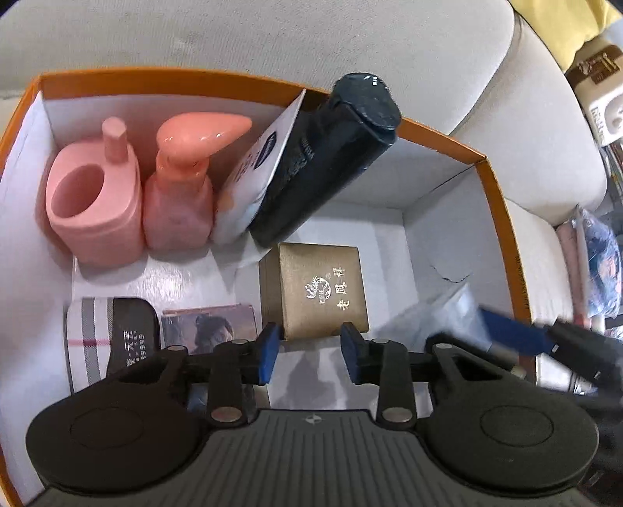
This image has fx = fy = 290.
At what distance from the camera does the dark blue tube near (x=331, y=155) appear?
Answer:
11.8 cm
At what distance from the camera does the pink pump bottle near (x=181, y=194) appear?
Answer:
12.9 cm
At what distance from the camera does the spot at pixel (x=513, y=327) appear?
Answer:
10.2 cm
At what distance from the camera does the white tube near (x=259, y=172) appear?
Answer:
11.4 cm
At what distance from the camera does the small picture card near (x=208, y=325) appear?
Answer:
15.4 cm
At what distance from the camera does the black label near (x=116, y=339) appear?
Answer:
12.8 cm
